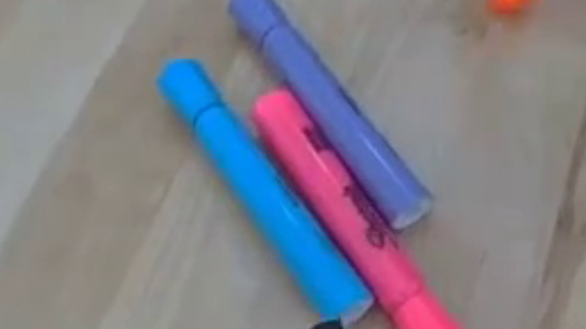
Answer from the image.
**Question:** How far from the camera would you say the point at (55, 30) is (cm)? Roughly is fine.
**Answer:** 32 cm

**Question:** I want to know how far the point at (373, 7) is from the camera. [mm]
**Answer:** 314 mm

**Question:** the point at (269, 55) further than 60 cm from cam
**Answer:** no

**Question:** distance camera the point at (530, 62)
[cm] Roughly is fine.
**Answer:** 29 cm

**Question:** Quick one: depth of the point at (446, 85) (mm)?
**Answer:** 293 mm

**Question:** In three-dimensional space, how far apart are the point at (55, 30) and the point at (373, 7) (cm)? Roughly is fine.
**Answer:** 13 cm

